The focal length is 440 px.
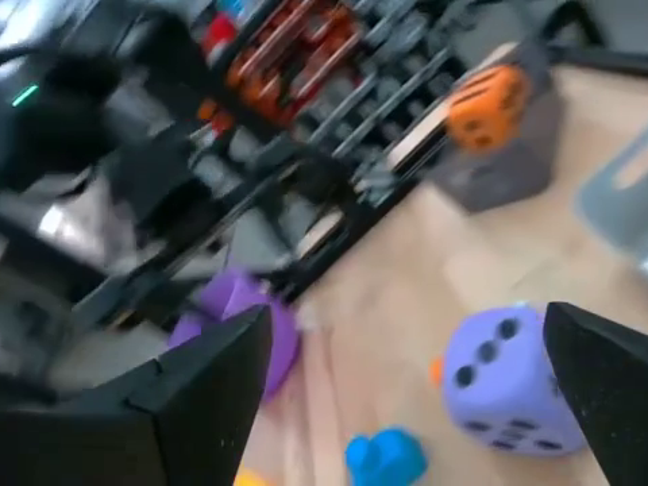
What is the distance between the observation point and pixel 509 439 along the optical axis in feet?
0.917

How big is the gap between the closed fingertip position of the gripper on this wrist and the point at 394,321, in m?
0.421

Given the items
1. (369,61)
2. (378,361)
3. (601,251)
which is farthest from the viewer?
(369,61)

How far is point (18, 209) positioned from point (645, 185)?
770 mm

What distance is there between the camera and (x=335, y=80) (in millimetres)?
2218

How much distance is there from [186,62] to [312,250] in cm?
36.3

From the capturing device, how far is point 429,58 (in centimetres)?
213.9

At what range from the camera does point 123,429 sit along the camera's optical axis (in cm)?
5.5

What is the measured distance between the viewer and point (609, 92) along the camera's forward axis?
470mm

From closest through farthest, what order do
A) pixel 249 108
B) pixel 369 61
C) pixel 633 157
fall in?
pixel 633 157
pixel 249 108
pixel 369 61

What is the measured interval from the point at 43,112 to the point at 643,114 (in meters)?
0.509

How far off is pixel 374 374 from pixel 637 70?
0.444 m

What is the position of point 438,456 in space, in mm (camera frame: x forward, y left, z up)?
(360, -97, -182)

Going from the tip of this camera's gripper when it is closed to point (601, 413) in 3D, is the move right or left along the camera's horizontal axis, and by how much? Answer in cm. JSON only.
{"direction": "right", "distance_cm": 3.3}

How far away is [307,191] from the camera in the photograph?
68.4 cm

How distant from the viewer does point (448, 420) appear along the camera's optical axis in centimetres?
37.3

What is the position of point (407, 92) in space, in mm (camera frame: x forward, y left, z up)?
(2196, -426, 769)

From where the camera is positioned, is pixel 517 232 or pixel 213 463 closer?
pixel 213 463

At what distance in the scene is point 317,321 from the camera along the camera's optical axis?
26.02 inches

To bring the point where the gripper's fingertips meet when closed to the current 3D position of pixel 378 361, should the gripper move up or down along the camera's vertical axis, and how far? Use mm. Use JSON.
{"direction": "down", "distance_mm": 117}

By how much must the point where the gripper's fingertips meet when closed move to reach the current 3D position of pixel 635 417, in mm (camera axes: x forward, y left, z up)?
(-38, -33, -11)

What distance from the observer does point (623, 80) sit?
1.531 feet

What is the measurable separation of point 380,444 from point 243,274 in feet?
1.085

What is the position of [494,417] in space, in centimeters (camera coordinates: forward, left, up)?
(26.4, -10.8, -11.0)

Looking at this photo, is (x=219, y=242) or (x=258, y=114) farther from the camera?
(x=258, y=114)

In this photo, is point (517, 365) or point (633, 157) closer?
point (517, 365)

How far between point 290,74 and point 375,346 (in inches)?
78.16
